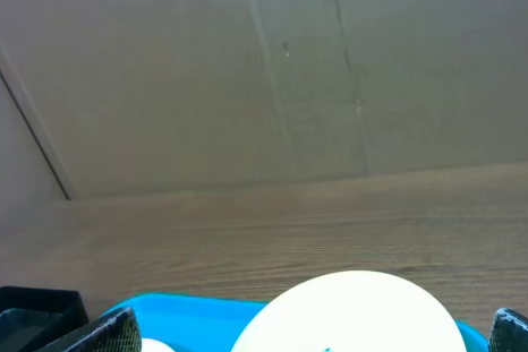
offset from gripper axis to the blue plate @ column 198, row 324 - Left: 125 mm, down: 222 mm.
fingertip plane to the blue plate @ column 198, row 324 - 228 mm.
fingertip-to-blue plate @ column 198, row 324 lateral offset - Left: 125 mm.
